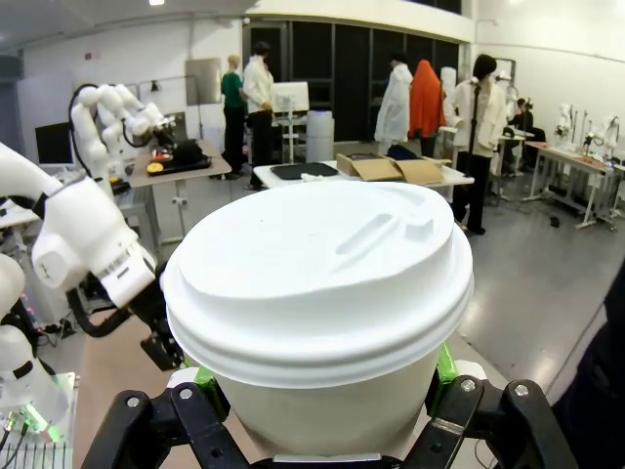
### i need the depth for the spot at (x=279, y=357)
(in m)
0.07

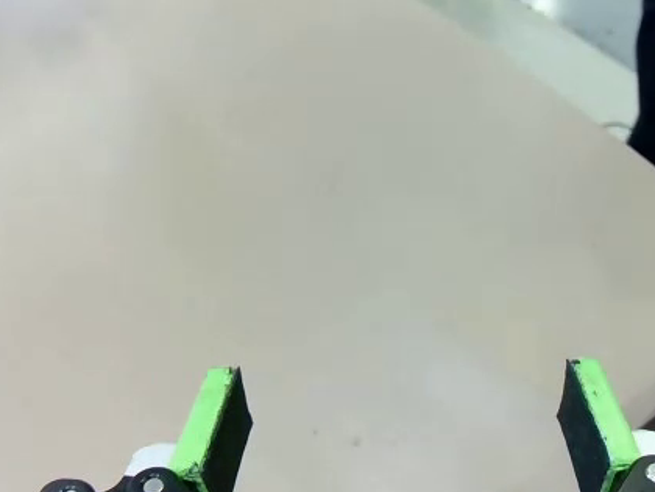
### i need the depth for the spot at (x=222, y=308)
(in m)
0.39

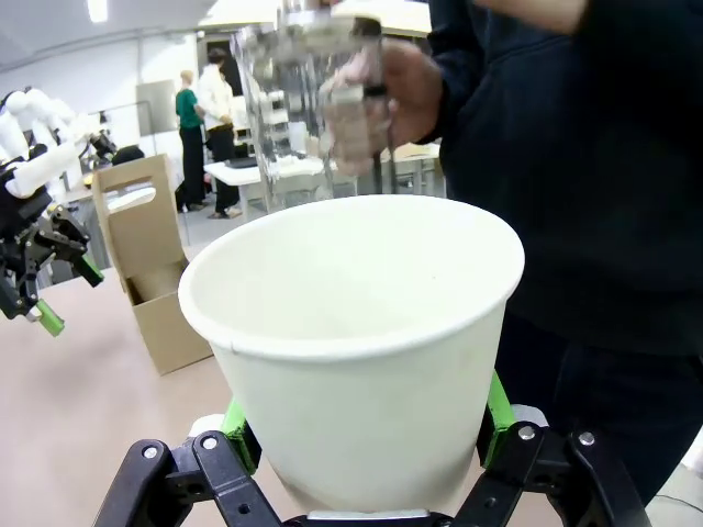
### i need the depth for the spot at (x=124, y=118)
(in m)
5.02

